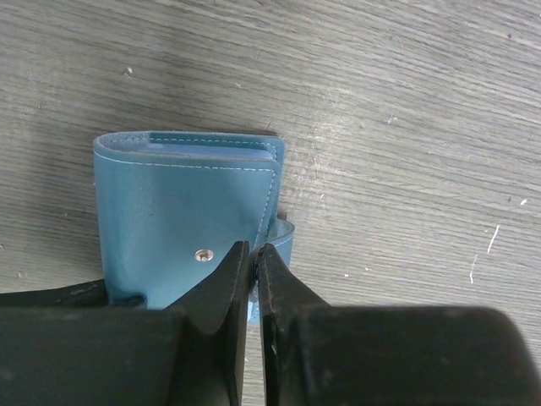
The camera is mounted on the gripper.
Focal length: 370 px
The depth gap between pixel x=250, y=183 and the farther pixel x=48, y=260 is 28 millimetres.
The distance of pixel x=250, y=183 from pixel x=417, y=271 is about 120 millimetres.
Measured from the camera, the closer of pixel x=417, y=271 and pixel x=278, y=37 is pixel x=278, y=37.
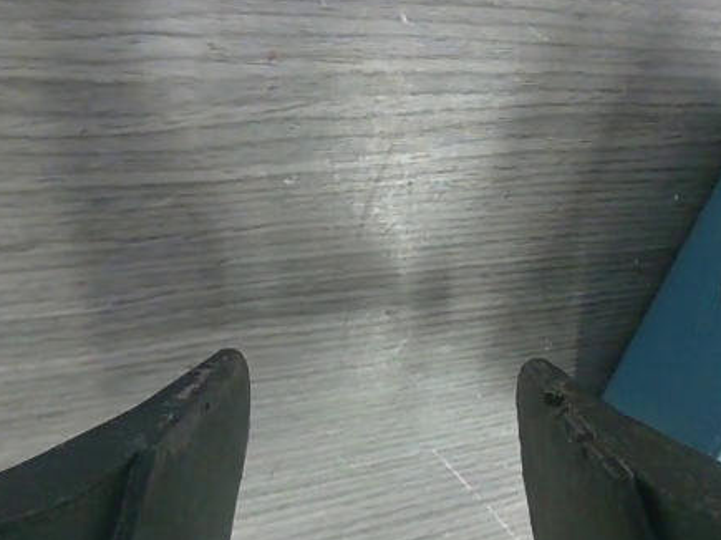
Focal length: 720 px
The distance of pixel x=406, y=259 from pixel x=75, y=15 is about 86 millimetres.
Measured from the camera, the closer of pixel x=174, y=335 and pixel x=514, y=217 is pixel x=174, y=335.
